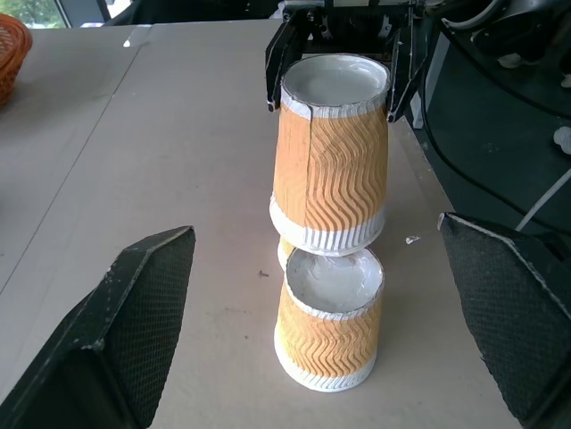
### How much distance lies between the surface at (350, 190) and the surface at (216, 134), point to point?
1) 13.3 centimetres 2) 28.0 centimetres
2

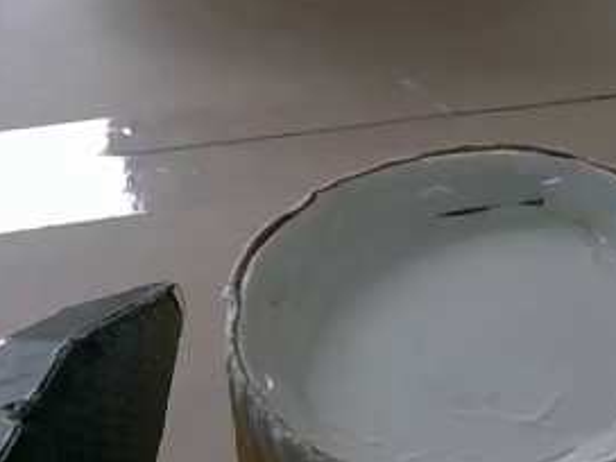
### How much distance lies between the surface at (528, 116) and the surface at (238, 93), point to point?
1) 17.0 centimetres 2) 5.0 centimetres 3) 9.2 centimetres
3

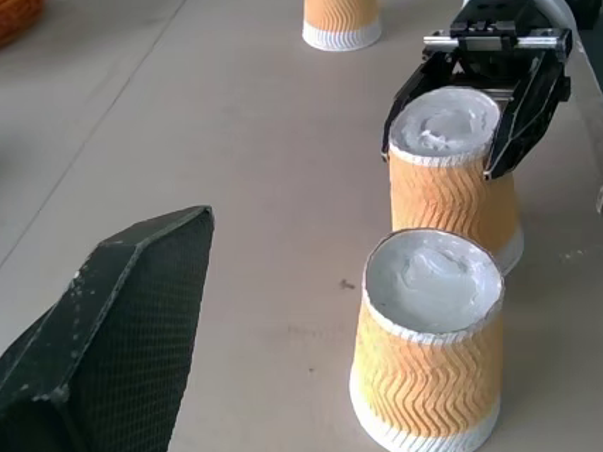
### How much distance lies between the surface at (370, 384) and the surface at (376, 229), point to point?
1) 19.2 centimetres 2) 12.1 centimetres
2

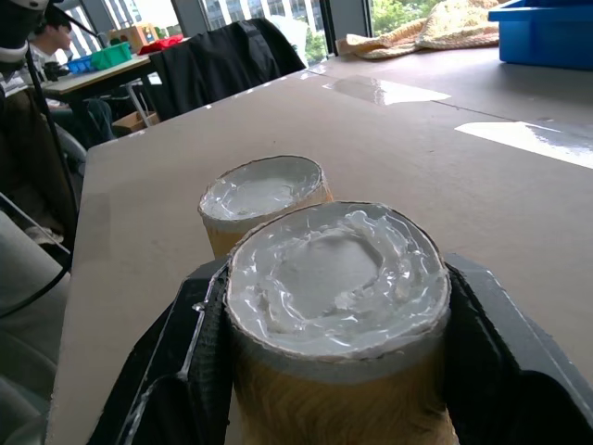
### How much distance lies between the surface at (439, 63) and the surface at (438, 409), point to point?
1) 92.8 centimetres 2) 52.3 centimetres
2

